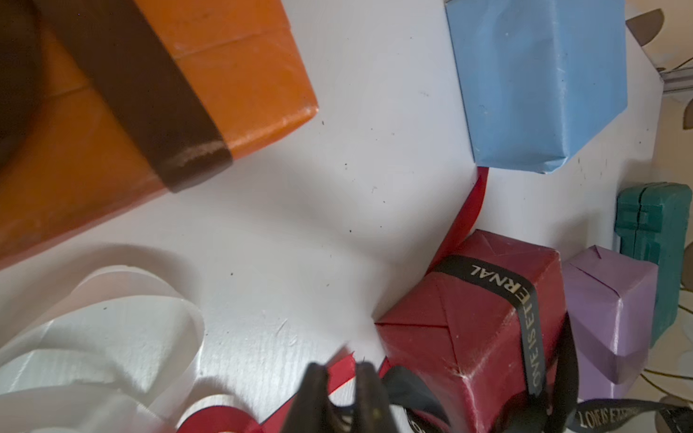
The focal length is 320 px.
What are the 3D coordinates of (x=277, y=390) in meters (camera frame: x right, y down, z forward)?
(-0.044, 0.104, 0.207)

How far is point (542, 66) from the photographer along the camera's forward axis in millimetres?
215

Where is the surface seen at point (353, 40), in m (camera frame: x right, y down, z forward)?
(0.004, -0.111, 0.207)

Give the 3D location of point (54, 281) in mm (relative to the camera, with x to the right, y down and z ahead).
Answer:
(-128, 26, 138)

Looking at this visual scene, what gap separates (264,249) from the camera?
190mm

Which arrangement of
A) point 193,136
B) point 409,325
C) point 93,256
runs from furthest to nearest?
point 409,325 → point 93,256 → point 193,136

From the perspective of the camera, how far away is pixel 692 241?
61.1cm

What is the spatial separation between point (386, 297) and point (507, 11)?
214 mm

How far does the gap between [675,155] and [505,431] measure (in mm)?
741

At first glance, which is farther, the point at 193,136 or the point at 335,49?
the point at 335,49

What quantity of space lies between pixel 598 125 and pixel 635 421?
69.9 cm

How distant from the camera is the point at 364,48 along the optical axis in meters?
0.213

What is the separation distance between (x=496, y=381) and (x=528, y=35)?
0.218 meters

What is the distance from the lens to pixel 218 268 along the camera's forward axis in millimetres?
176

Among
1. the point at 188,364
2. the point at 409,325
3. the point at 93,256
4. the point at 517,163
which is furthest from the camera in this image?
the point at 517,163

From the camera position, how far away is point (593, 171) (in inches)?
17.90

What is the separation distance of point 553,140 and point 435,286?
133mm

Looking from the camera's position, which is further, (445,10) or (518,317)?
(445,10)

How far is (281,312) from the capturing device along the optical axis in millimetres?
202

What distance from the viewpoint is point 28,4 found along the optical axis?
0.069 metres

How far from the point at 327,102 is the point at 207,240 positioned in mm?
108

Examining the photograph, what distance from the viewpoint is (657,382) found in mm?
632

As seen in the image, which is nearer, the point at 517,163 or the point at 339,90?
the point at 339,90
